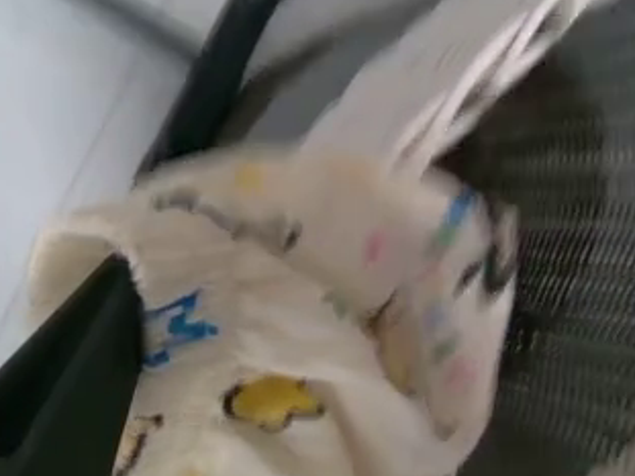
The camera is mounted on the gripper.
Say whether point column 160, row 152 is located less than 100 cm from the camera that shot this. Yes or no?
Yes

I want to know how far point column 23, row 88 is from the camera. Use cm.
53.9

What's the camera depth reading for point column 162, row 127? Use cm.
59.0

Point column 217, row 60 closer than 27 cm to the lens? Yes or no?
No

I'd like the distance from the camera to point column 501, row 178. Use cm.
57.4

How far is point column 47, row 109 from where the picture was taken? Use cm.
54.9

